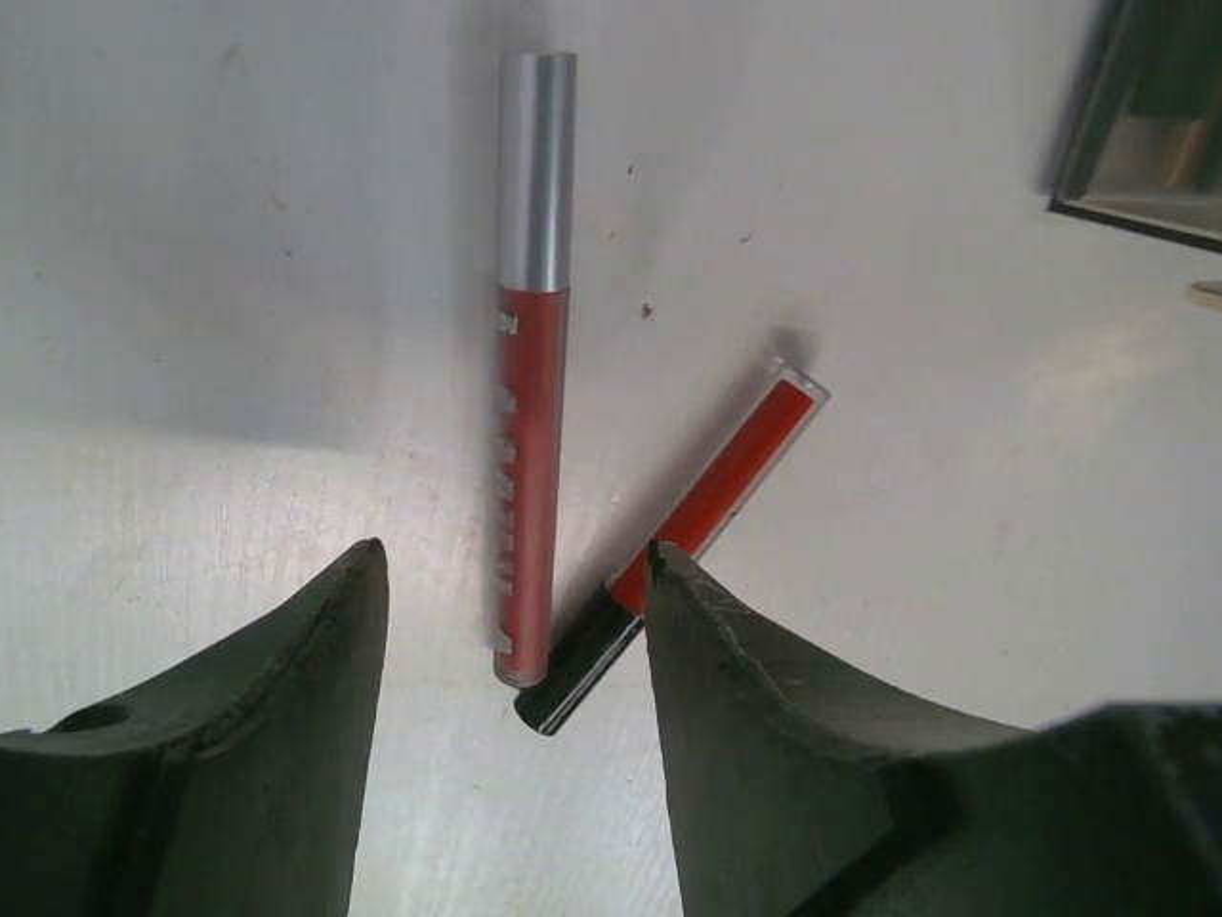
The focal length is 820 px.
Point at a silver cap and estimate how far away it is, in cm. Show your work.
Pixel: (539, 75)
Endpoints: (535, 291), (538, 54)
Apparent size = sqrt((538 - 535)**2 + (291 - 54)**2) = 237 px
True size ~ 4.0 cm
Depth = focal length * true size / apparent size = 820 * 4.0 / 237 = 13.8 cm
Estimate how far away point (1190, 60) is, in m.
0.17
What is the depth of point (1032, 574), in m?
0.24
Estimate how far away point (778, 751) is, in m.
0.07
